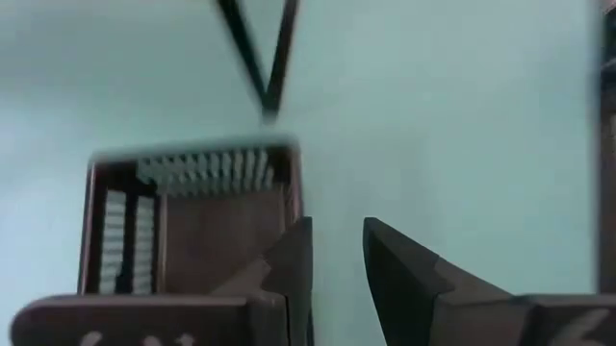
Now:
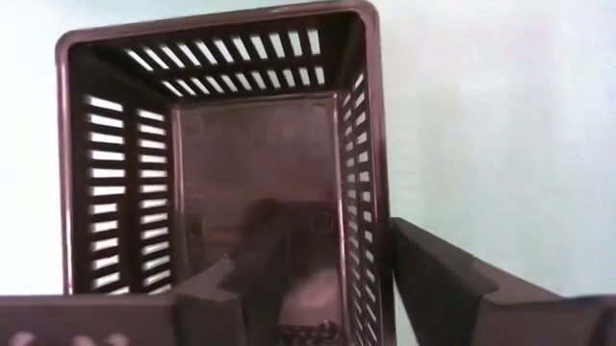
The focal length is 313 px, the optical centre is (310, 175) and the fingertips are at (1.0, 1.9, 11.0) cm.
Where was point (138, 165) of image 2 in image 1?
[133, 239]
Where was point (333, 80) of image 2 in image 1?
[279, 183]
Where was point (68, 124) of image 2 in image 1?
[91, 212]
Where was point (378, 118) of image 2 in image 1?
[299, 207]
